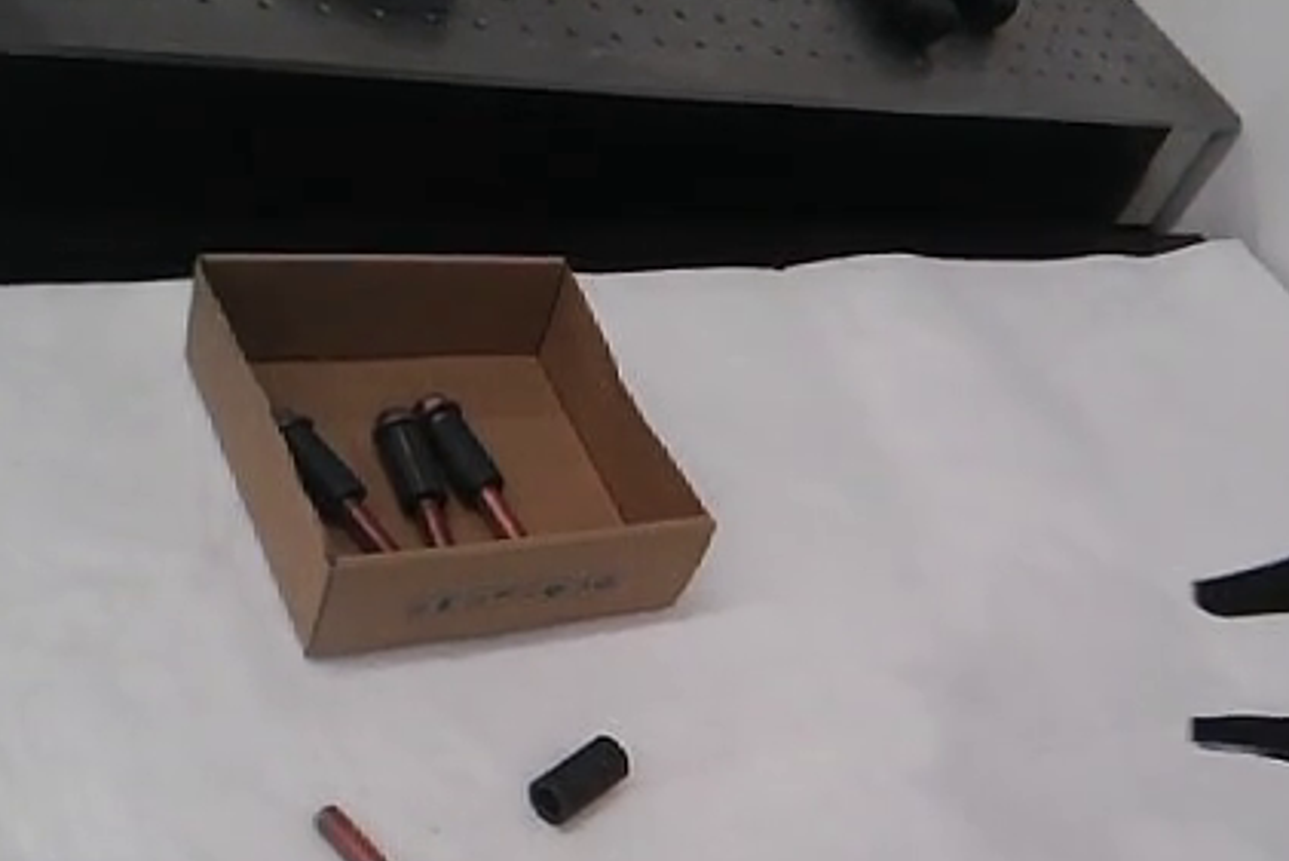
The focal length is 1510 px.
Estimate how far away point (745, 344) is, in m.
0.74
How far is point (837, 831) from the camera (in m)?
0.57
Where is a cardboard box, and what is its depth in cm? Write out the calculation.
Location: (332, 341)
Endpoints: (226, 461), (636, 407)
Span in pixels = sqrt((636 - 226)^2 + (461 - 407)^2) = 414 px
Actual span: about 16.1 cm
Depth = focal length * actual span / span in pixels = 1510 * 16.1 / 414 = 58.7 cm
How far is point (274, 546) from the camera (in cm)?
53.4
